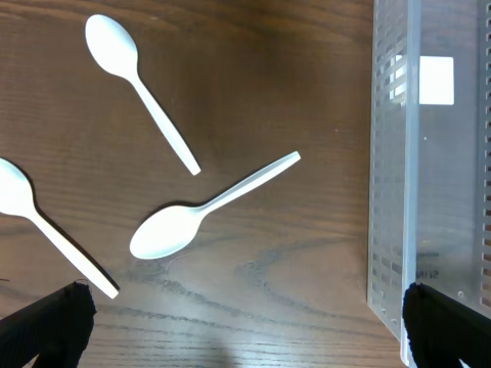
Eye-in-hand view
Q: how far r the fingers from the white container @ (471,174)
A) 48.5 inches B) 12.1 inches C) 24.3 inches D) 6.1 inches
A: B
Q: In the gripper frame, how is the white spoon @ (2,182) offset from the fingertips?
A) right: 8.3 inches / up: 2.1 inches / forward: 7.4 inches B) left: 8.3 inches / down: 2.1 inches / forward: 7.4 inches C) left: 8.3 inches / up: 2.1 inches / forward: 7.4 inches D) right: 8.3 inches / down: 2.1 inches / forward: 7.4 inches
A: B
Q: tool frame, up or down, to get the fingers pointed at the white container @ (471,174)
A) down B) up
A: A
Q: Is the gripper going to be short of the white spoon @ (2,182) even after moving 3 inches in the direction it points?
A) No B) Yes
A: B
